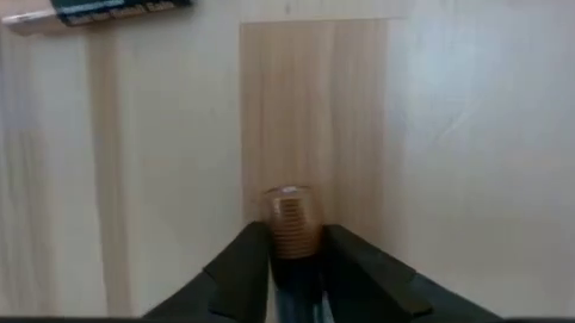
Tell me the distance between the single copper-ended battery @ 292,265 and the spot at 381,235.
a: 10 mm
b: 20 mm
b
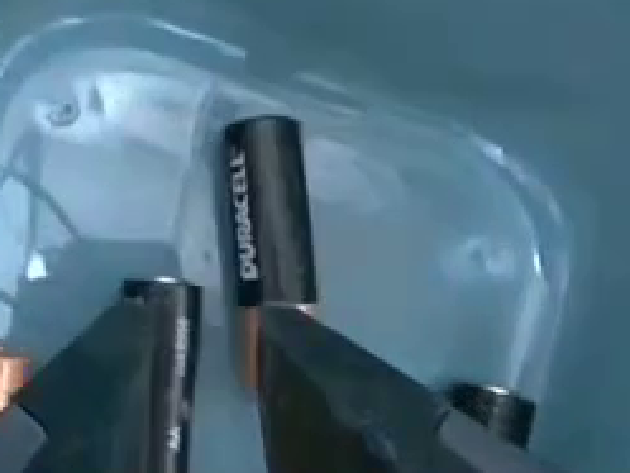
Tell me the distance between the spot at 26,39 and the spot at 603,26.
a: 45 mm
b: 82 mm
b
